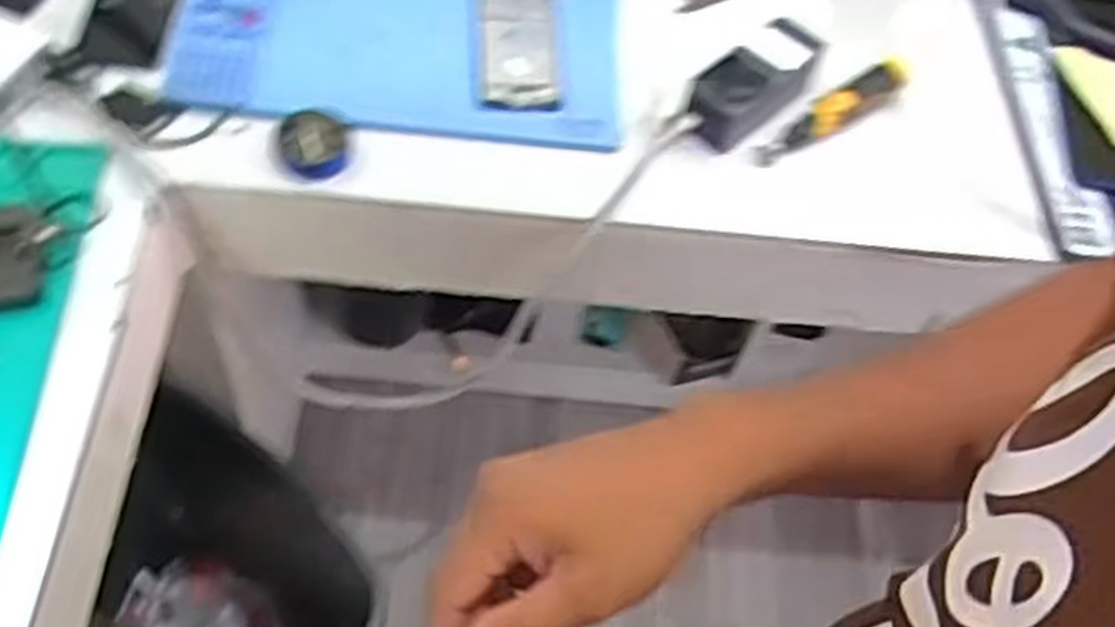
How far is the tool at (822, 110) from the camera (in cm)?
88.1
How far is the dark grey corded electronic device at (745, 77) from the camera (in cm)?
87.8
